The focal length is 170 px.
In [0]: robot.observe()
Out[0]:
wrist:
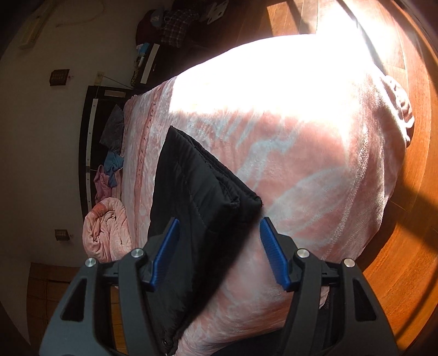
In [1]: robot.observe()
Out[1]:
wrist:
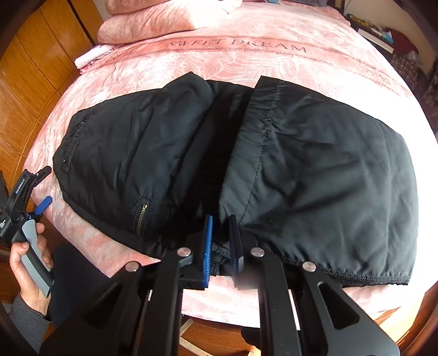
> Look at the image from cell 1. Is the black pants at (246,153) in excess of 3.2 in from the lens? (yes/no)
yes
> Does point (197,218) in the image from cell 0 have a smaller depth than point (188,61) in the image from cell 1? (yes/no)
yes
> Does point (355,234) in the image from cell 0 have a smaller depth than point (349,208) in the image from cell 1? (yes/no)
yes
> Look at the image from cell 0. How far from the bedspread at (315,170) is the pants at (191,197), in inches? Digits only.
4.5
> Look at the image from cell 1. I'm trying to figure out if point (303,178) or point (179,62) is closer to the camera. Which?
point (303,178)
